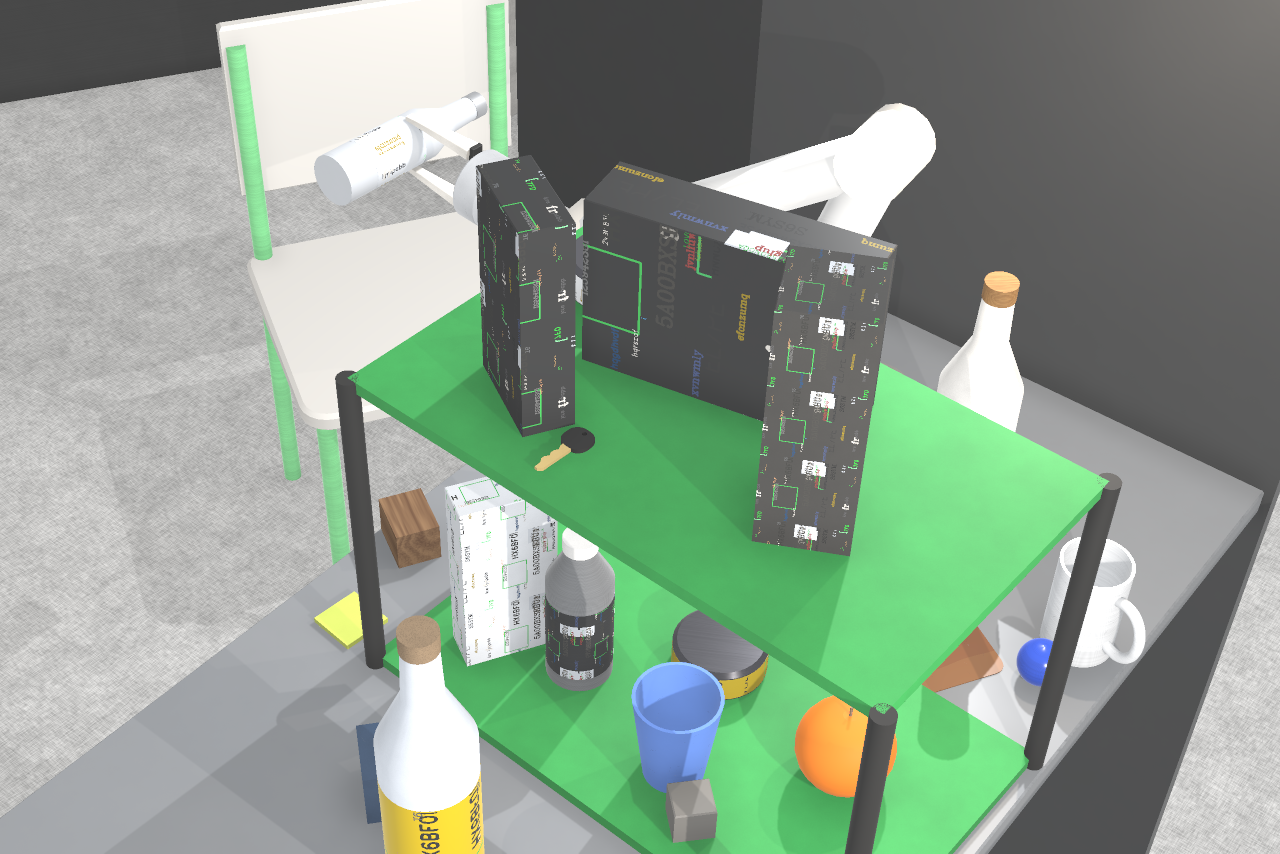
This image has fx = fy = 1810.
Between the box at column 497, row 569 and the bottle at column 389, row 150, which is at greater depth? the bottle
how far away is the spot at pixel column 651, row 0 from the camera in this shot 262 centimetres
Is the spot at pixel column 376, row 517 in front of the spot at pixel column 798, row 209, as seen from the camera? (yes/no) no
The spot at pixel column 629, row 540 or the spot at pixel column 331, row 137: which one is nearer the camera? the spot at pixel column 629, row 540
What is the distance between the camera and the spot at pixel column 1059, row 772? 222 centimetres
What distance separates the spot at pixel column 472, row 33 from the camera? 265 centimetres
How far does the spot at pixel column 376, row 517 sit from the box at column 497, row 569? 151 centimetres
